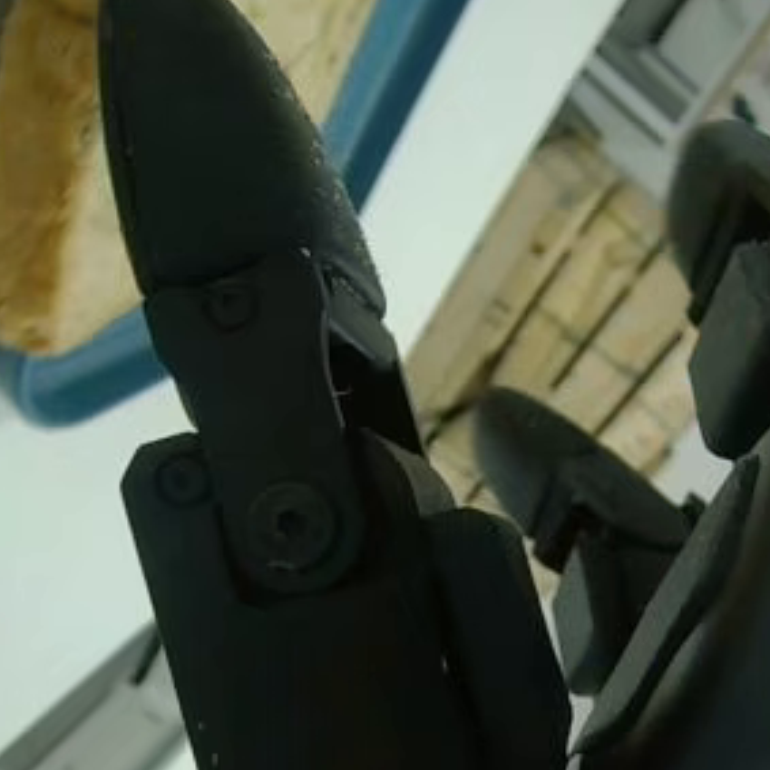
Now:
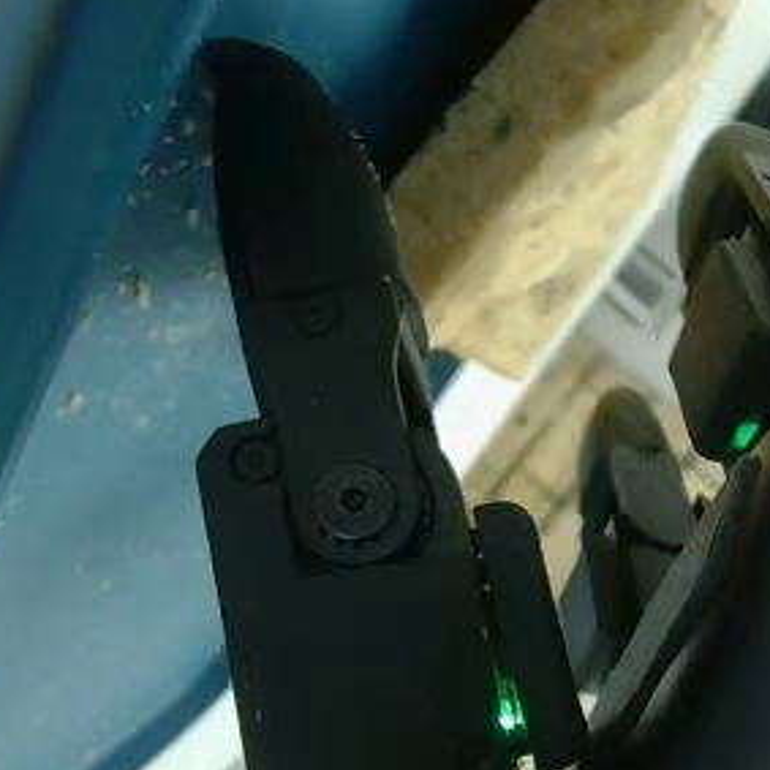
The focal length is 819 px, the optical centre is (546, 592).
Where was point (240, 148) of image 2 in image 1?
moved
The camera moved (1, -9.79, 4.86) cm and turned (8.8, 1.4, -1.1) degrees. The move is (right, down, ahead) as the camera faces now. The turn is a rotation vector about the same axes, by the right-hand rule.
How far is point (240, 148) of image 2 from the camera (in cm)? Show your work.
Match in image 1: it moved, so can't triangulate
Estimated depth ≈ 8.1 cm
